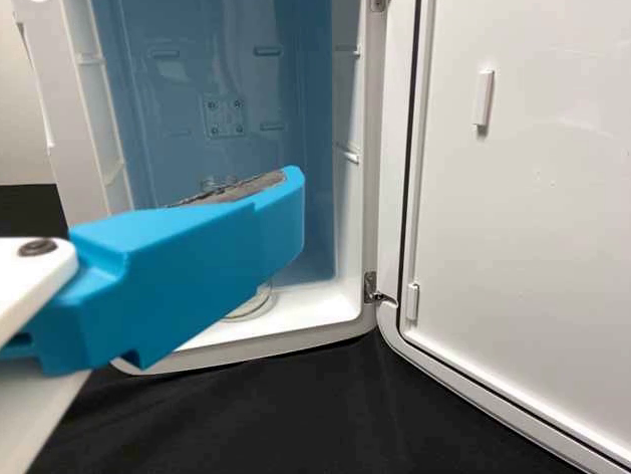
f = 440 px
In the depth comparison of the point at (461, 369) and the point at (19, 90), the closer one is the point at (461, 369).
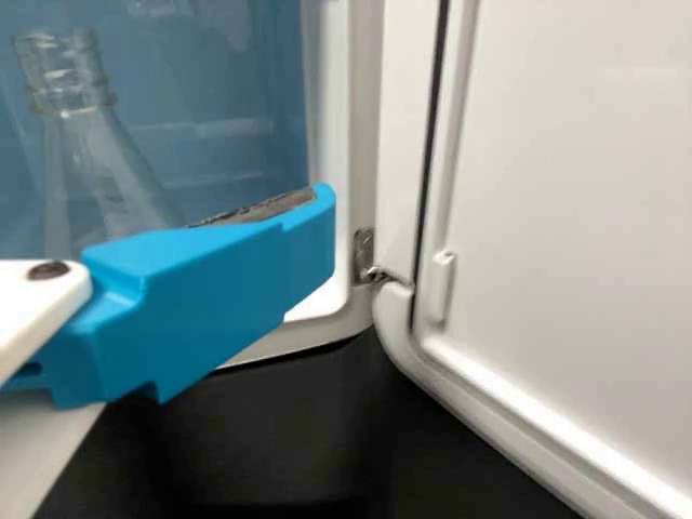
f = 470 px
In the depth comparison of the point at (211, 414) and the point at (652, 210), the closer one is the point at (652, 210).
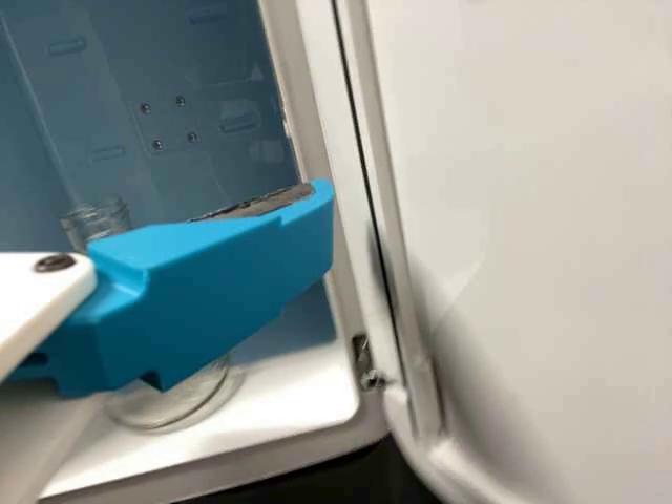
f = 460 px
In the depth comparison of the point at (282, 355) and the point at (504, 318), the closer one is the point at (504, 318).
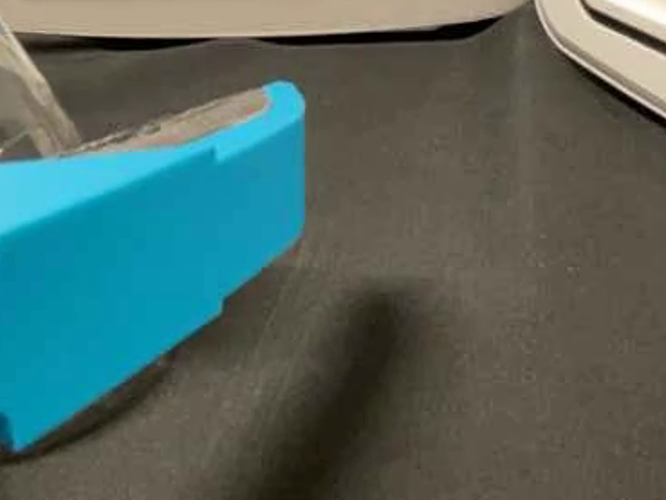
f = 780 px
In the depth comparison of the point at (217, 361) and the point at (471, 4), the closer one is the point at (217, 361).
